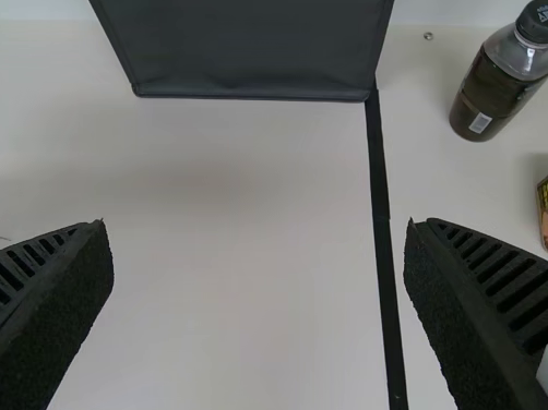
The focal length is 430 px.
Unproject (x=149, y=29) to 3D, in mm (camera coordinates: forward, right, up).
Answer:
(453, -131, 184)

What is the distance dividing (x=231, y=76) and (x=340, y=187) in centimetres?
18.4

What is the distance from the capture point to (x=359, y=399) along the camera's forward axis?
0.392 metres

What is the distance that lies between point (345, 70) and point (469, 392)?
1.512ft

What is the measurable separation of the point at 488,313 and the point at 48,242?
0.094m

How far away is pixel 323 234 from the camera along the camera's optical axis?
0.462 meters

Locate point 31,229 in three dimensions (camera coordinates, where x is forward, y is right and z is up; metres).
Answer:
(0.472, -0.264, -0.027)

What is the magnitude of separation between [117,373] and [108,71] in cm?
37.5

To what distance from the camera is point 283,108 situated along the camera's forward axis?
1.752ft

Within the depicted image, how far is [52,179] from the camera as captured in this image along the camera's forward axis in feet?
1.633

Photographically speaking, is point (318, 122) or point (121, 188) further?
point (318, 122)

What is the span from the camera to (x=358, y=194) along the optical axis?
1.581 ft

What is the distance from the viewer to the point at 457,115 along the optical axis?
0.495 m

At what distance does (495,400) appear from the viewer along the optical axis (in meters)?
0.067

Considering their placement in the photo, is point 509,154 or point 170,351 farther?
point 509,154

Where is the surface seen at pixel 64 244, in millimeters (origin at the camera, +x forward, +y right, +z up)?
(99, -48, -9)

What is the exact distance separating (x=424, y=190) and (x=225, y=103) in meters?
0.263

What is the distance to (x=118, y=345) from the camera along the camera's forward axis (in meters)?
0.418

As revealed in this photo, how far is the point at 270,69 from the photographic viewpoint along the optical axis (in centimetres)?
49.7

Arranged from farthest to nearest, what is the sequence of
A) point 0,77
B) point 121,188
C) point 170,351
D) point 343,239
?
point 0,77
point 121,188
point 343,239
point 170,351

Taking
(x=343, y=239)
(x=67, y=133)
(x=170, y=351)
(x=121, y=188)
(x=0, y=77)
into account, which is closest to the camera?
(x=170, y=351)

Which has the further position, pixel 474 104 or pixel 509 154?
pixel 509 154

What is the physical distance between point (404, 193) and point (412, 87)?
0.511 feet
